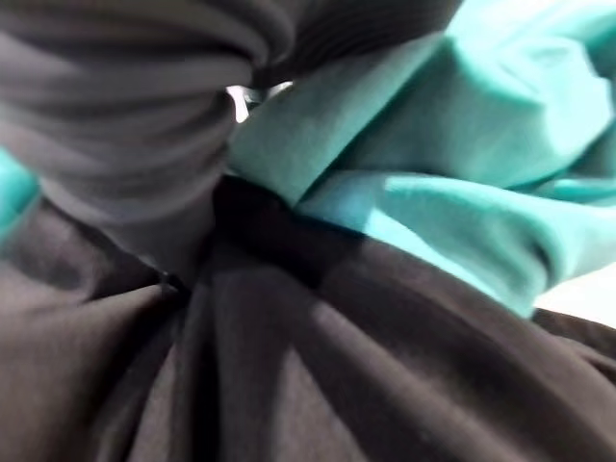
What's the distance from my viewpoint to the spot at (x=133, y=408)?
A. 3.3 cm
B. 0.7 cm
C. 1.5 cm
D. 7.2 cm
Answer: D
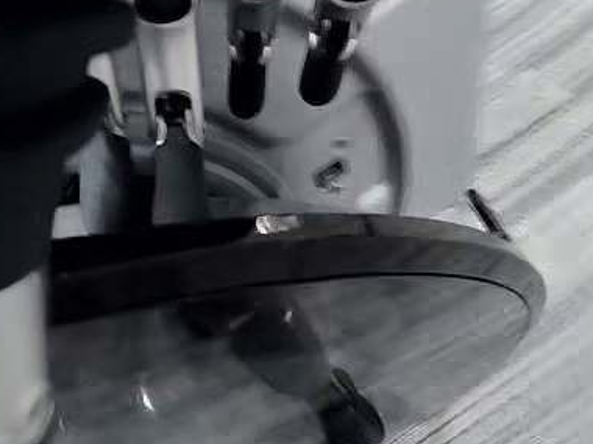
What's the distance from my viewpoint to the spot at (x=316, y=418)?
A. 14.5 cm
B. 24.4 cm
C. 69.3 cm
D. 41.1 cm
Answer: B
